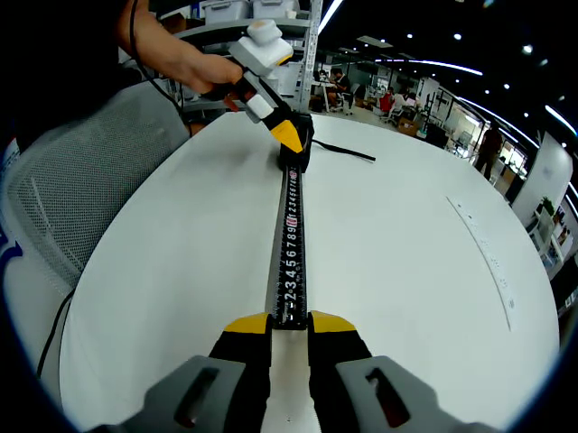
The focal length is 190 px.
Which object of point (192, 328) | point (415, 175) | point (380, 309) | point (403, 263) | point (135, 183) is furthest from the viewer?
point (415, 175)

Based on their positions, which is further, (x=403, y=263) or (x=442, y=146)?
(x=442, y=146)

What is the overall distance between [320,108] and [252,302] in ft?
15.34

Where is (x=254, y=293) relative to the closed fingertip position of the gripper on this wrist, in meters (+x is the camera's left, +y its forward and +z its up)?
(0.035, 0.020, 0.004)

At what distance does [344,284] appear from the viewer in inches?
6.23

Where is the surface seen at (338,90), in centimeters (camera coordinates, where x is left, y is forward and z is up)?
(-106.8, 362.9, 310.4)

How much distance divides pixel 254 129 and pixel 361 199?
0.32m

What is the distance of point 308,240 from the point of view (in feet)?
0.63

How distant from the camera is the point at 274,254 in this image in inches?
6.87

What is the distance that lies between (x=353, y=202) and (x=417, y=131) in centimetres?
508.9

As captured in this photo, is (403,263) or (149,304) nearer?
(149,304)

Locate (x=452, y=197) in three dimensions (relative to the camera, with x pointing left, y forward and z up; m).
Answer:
(-0.348, 0.307, 0.055)

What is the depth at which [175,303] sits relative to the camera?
127 mm

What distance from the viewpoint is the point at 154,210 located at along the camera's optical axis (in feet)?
0.65

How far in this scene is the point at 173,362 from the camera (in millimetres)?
92

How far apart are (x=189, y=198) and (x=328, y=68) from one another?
17.144ft

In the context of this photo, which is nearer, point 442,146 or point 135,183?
point 135,183

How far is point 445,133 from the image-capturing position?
9.713ft

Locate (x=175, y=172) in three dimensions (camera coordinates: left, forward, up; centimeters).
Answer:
(19.2, 26.3, 8.1)

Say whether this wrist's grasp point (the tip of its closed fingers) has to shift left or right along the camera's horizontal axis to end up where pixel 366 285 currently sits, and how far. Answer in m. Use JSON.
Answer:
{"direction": "right", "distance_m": 0.063}

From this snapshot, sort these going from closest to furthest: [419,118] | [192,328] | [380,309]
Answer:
[192,328], [380,309], [419,118]

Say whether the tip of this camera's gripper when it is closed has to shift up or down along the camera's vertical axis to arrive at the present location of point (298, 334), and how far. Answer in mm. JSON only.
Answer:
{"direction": "down", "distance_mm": 21}

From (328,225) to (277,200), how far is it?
0.07 metres

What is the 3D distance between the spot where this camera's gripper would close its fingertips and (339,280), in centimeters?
5.2

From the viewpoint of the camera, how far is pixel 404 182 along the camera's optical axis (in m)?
0.31

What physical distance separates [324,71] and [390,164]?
185.45 inches

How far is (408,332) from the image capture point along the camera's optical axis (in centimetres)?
12.4
